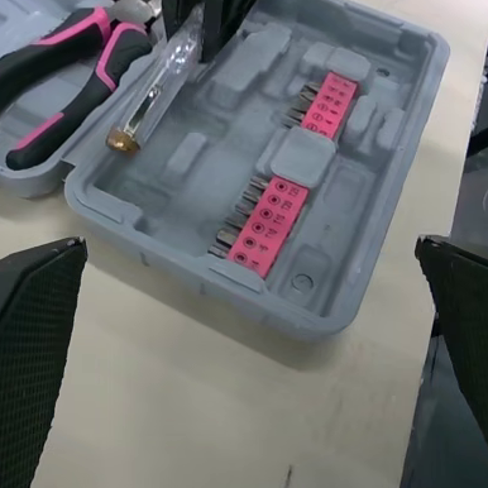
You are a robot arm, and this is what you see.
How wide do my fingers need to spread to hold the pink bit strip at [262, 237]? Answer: 0.6 inches
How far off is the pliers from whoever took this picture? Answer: 9.8 inches
